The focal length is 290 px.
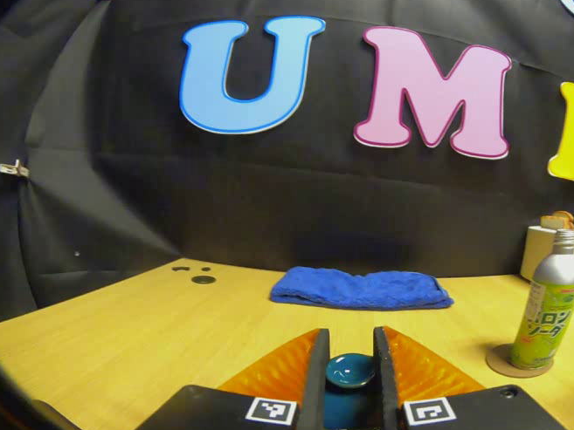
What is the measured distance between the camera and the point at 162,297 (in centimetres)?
49.6

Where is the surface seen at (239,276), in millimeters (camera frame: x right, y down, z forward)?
(-123, 174, 674)

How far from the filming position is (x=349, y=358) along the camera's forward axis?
111 millimetres

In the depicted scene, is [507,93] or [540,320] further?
[507,93]

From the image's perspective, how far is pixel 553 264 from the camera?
0.18m

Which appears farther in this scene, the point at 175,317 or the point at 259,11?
the point at 259,11

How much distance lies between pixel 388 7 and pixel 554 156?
607mm

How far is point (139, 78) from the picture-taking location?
584 mm

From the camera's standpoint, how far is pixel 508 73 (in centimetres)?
42.9

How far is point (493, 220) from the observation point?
545 mm

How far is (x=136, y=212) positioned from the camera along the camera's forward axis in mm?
709

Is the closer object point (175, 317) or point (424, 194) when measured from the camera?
point (175, 317)

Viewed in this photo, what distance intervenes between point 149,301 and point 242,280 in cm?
24.4

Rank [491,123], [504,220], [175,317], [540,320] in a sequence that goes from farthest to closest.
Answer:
[504,220] > [491,123] > [175,317] > [540,320]

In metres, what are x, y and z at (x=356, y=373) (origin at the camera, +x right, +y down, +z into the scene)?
(0.025, 0.079, 0.099)

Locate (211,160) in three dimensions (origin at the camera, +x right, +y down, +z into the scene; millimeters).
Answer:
(-184, -141, 636)

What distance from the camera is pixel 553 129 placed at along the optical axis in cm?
41.6

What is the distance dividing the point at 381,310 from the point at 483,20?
84.4 cm

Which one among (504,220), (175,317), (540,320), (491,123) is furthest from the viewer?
(504,220)

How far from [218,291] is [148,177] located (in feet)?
1.25

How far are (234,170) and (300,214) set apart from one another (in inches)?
7.60

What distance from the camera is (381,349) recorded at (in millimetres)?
104

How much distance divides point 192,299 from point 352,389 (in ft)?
1.57
